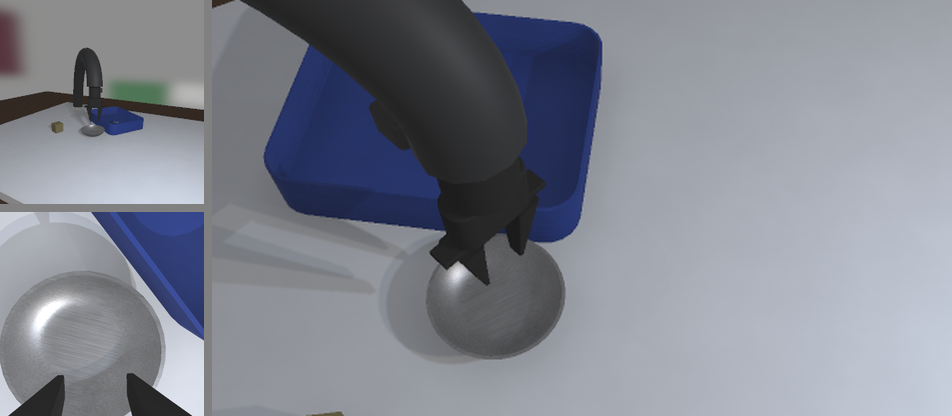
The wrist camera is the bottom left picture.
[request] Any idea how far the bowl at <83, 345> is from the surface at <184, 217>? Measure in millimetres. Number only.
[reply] 123
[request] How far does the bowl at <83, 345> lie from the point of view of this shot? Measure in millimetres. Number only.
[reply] 199
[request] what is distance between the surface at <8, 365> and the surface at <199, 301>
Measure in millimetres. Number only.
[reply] 152
